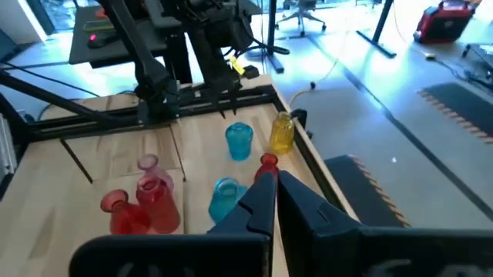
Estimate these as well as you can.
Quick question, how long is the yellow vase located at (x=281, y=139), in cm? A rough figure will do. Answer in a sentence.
The longest visible dimension of the yellow vase located at (x=281, y=139) is 11 cm.

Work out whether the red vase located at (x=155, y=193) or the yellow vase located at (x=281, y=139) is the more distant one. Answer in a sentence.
Given the red vase located at (x=155, y=193) and the yellow vase located at (x=281, y=139), the farther one from the lens is the yellow vase.

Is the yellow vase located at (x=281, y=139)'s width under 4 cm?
no

